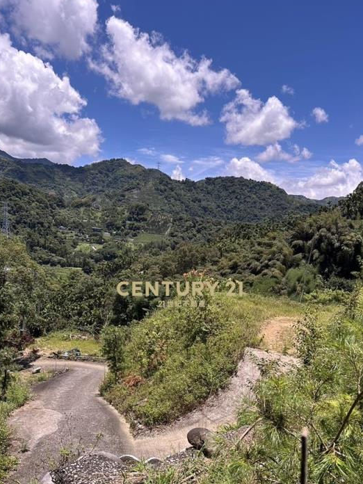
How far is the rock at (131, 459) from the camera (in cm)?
530.9
